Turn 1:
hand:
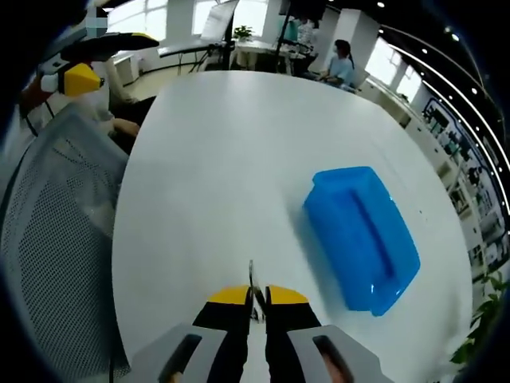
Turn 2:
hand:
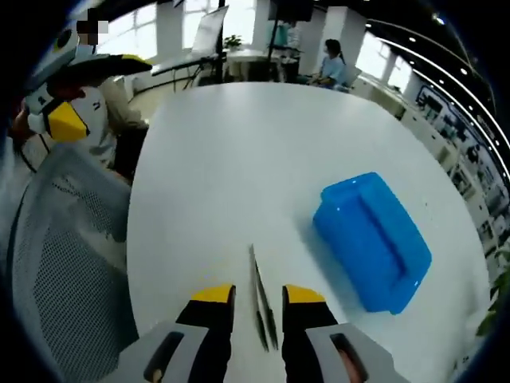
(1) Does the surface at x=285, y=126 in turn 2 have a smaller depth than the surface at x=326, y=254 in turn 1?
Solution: No
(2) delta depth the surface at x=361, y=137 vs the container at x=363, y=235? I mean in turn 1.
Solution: 6.2 in
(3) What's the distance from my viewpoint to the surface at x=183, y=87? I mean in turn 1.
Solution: 14.5 in
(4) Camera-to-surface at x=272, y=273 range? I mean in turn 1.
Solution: 6.5 in
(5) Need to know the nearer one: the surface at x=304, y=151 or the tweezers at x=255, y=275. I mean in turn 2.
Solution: The tweezers at x=255, y=275
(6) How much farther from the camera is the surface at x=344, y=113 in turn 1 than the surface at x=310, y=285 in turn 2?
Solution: 10.5 in
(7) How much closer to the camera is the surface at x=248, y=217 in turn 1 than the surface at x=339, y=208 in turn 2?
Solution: 1.2 in
